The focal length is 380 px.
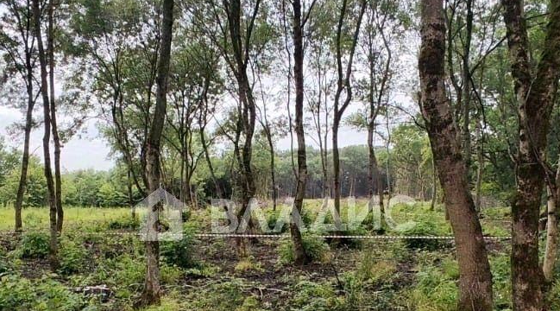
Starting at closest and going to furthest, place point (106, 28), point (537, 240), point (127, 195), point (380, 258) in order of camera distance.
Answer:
point (537, 240)
point (380, 258)
point (106, 28)
point (127, 195)

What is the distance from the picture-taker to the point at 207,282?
742 centimetres

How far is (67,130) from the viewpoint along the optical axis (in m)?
18.7

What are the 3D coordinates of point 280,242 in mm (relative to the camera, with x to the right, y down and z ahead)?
(6, 2462, 11659)

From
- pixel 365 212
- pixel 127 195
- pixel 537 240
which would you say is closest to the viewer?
pixel 537 240

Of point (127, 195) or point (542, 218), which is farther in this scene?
point (127, 195)

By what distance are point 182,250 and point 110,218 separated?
1342cm

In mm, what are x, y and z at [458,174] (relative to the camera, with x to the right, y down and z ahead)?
(1430, 127, 3096)

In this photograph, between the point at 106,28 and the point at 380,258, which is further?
the point at 106,28

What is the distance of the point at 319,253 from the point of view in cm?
922

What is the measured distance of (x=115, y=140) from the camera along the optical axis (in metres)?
21.9

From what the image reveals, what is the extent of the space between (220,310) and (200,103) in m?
14.3

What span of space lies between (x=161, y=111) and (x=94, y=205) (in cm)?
3180

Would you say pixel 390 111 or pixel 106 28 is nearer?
pixel 106 28

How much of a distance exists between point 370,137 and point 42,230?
12.6 meters

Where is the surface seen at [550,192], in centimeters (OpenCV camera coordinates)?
(361, 44, 521)

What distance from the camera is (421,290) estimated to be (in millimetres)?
6137

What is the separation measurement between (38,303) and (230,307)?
8.57 feet

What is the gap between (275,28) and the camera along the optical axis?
1428 cm

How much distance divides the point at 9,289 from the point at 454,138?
6087 mm

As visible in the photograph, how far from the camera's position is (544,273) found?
571cm

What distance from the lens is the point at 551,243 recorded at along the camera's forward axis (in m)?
5.57

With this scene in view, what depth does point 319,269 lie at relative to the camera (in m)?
8.43
